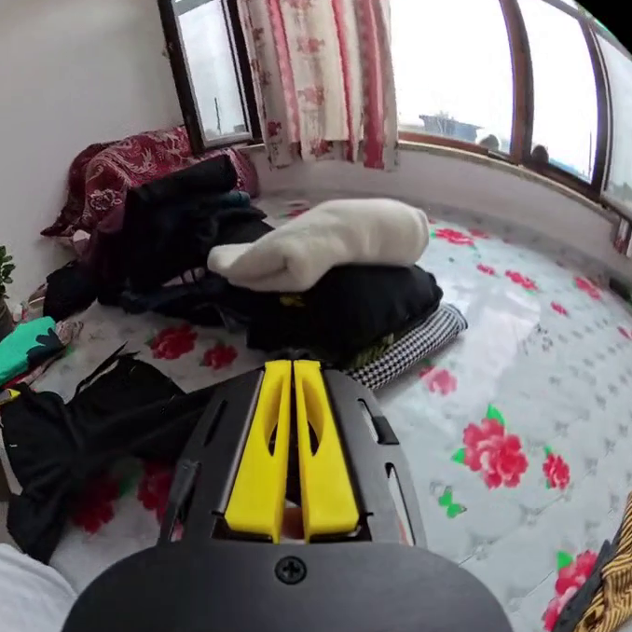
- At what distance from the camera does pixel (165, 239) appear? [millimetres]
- 486 millimetres.
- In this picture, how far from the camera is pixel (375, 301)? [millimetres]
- 398 millimetres.
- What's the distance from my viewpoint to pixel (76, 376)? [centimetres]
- 52.0 centimetres.
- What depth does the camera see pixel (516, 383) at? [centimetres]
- 50.2 centimetres.
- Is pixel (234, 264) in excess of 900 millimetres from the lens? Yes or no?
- No.
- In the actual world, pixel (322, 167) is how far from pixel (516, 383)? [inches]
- 60.3 inches.
